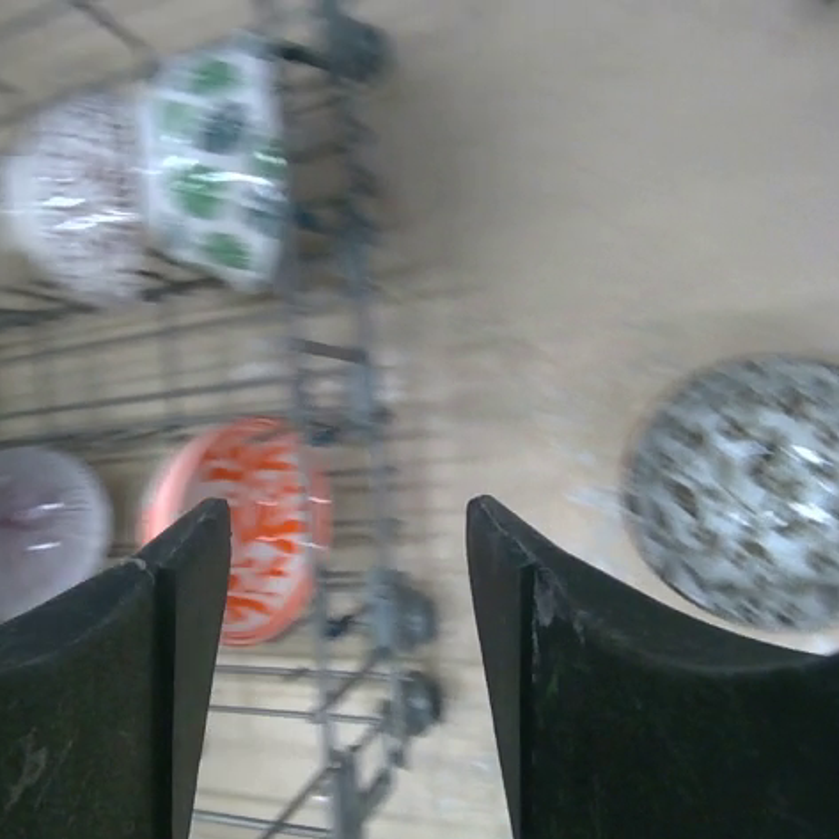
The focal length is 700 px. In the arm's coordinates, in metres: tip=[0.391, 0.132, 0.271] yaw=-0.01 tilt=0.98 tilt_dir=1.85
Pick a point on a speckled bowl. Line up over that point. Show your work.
Speckled bowl: at (768, 483)
Spot straight below the gripper: (532, 474)
Offset right in the picture ≈ 0.109 m
Offset up in the picture ≈ -0.001 m
Picture right, in the arm's axes = (cos(yaw), sin(yaw)) = (cos(-0.01), sin(-0.01)) = (1.000, -0.010)
Picture up, in the arm's axes = (-sin(yaw), cos(yaw)) = (0.010, 1.000)
Move = offset right · picture right + offset up · picture up = 0.109 · (1.000, -0.010) + (-0.001) · (0.010, 1.000) = (0.109, -0.002) m
Goal = tip + move = (0.391, 0.132) + (0.109, -0.002) = (0.500, 0.130) m
Distance to move = √(0.109² + (-0.002)²) = 0.109 m
Lined up before moving (within 0.02 m)? 0.109 ≥ 0.02, so no
